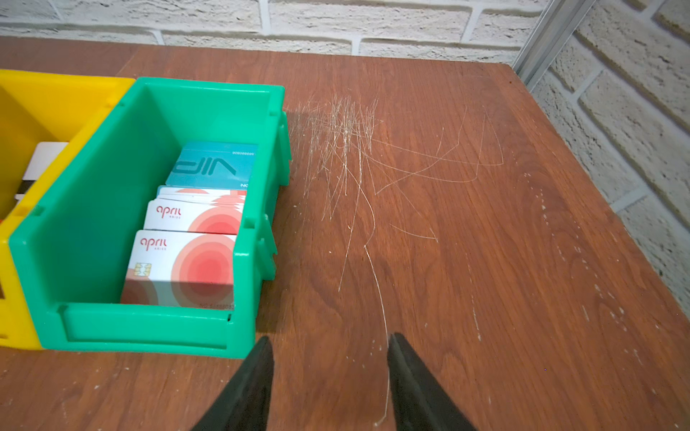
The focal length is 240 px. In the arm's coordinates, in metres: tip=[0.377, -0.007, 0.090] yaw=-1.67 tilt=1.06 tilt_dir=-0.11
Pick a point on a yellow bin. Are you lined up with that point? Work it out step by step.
Yellow bin: at (51, 106)
Spot straight below the gripper: (334, 367)
Error right in the picture ~ -0.249 m
Error up in the picture ~ 0.175 m
Picture right, in the arm's axes = (cos(yaw), sin(yaw)) = (cos(-1.67), sin(-1.67)) = (-0.099, -0.995)
Picture up, in the arm's axes = (-sin(yaw), cos(yaw)) = (0.995, -0.099)
Move = error right * picture right + error up * picture up = -0.249 * (-0.099, -0.995) + 0.175 * (0.995, -0.099) = (0.199, 0.230) m
New position = tip + move = (0.377, -0.007) + (0.199, 0.230) = (0.576, 0.223) m
Length of the move = sqrt(0.199**2 + 0.230**2) = 0.304 m
Lined up (within 0.02 m)? 0.304 >= 0.02, so no
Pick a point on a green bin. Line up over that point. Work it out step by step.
Green bin: at (70, 243)
Spot straight below the gripper: (334, 367)
Error right in the picture ~ -0.149 m
Error up in the picture ~ 0.051 m
Picture right, in the arm's axes = (cos(yaw), sin(yaw)) = (cos(-1.67), sin(-1.67)) = (-0.099, -0.995)
Picture up, in the arm's axes = (-sin(yaw), cos(yaw)) = (0.995, -0.099)
Move = error right * picture right + error up * picture up = -0.149 * (-0.099, -0.995) + 0.051 * (0.995, -0.099) = (0.065, 0.143) m
New position = tip + move = (0.377, -0.007) + (0.065, 0.143) = (0.442, 0.136) m
Length of the move = sqrt(0.065**2 + 0.143**2) = 0.157 m
Lined up to begin with (within 0.02 m)? 0.157 >= 0.02, so no
